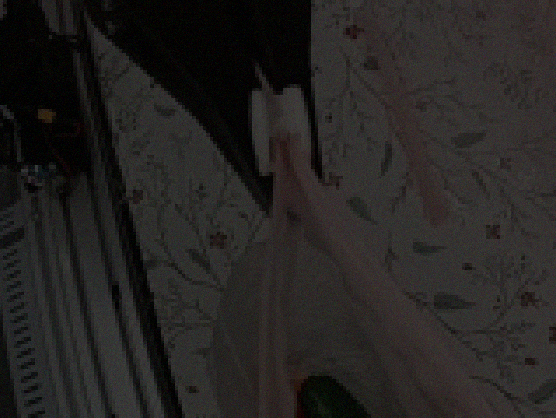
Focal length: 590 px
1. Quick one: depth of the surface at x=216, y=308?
17 inches
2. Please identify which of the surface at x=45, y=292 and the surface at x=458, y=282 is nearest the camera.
the surface at x=458, y=282
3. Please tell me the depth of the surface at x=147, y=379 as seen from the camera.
17 inches
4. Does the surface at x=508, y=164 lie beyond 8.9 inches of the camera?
yes
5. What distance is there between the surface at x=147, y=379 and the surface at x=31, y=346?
5 inches
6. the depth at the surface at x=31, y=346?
18 inches
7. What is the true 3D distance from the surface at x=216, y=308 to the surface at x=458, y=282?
7 inches
